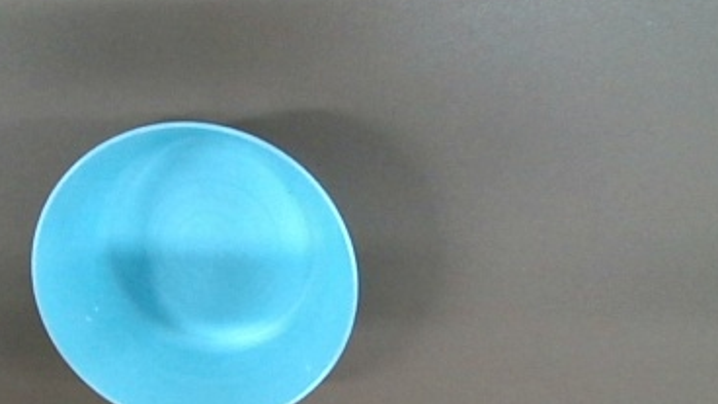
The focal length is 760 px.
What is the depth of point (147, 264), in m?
0.32
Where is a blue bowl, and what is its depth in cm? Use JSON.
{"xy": [196, 276], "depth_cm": 32.3}
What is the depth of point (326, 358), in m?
0.28
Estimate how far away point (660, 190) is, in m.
0.29
